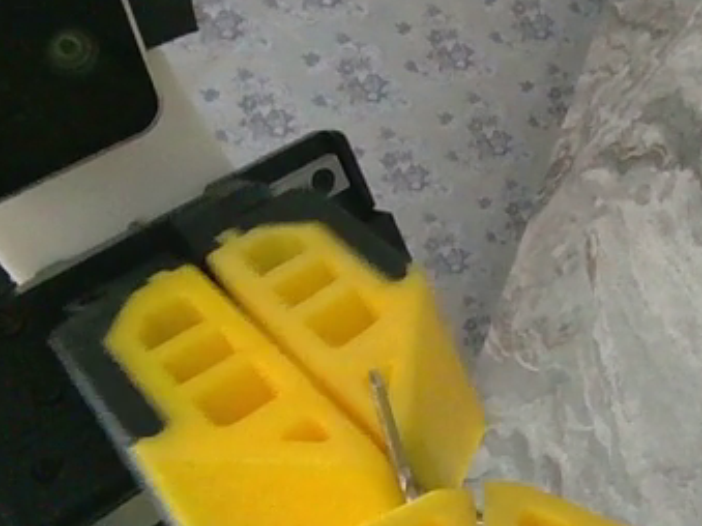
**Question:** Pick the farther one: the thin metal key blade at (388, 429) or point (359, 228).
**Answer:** Point (359, 228).

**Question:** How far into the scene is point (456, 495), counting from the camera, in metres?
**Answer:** 0.088 m.

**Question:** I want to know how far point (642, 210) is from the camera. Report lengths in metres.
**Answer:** 0.525 m.

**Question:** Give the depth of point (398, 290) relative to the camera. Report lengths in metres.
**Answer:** 0.134 m.

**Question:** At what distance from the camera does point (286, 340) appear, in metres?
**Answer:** 0.135 m.

